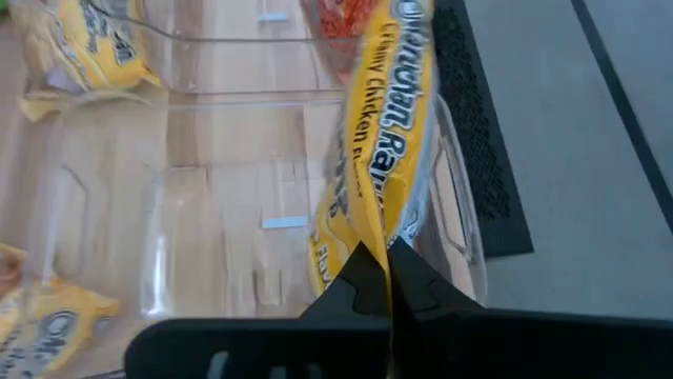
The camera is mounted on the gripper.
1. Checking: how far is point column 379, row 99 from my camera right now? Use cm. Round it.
11 centimeters
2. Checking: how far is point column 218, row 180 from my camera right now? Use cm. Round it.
32 centimeters
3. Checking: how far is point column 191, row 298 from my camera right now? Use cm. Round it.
28 centimeters
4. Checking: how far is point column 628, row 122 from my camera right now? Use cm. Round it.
144 centimeters
